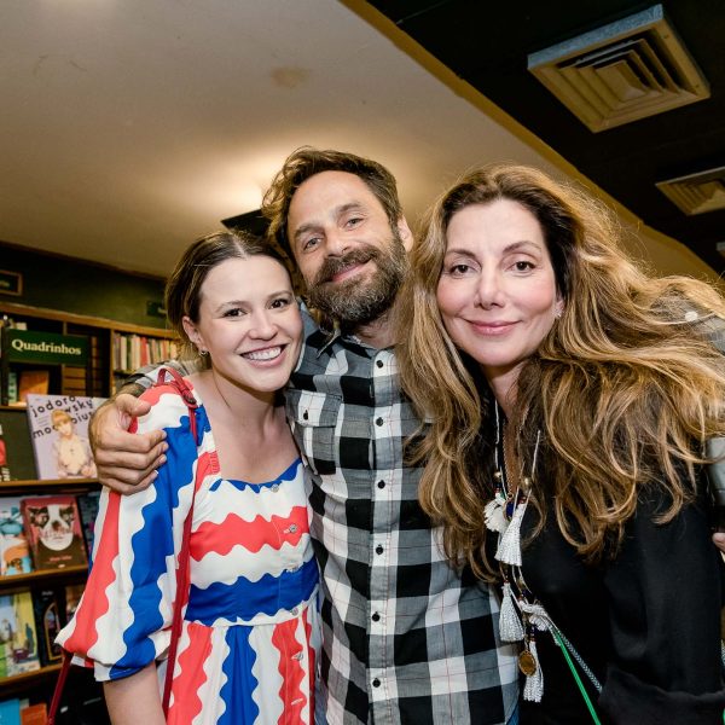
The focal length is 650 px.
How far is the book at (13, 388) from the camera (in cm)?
457.0
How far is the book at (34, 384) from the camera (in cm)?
461.7
